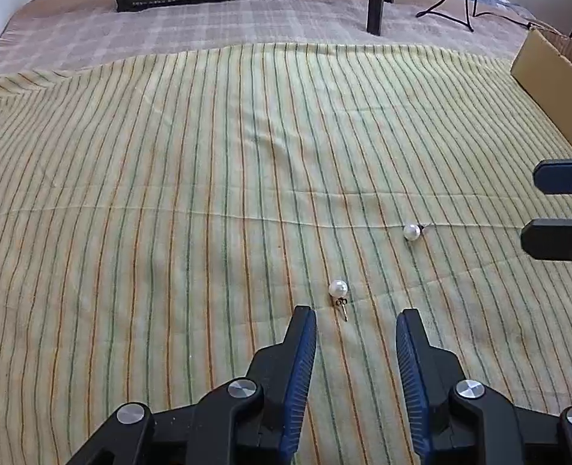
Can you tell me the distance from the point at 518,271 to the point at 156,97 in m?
0.27

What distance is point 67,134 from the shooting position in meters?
0.22

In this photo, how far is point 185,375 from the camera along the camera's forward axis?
14.1 cm

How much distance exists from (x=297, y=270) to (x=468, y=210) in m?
0.11

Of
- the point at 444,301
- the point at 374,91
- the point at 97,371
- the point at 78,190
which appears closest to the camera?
the point at 97,371

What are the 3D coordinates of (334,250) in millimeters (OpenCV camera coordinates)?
(24, 9, 180)

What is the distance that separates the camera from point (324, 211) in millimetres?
194

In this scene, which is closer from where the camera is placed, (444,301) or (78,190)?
(444,301)

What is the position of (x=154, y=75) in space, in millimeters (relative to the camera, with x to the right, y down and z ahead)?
(-108, -121, 263)

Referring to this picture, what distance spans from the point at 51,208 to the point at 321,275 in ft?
0.51

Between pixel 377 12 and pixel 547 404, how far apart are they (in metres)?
0.40

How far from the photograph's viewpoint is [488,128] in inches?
10.07

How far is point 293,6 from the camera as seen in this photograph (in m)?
0.38

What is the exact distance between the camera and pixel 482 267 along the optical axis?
0.18 metres

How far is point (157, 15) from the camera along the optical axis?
34.8 centimetres

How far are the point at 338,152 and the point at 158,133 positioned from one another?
0.379 ft

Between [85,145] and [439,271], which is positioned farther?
[85,145]

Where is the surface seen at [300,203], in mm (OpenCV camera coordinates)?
(8, -15, 197)

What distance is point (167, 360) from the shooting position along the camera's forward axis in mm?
144

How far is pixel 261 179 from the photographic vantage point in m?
0.21

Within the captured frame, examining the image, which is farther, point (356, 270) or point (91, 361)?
point (356, 270)

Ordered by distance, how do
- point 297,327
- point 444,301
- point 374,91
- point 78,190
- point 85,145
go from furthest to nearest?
point 374,91, point 85,145, point 78,190, point 444,301, point 297,327

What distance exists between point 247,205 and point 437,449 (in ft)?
0.50
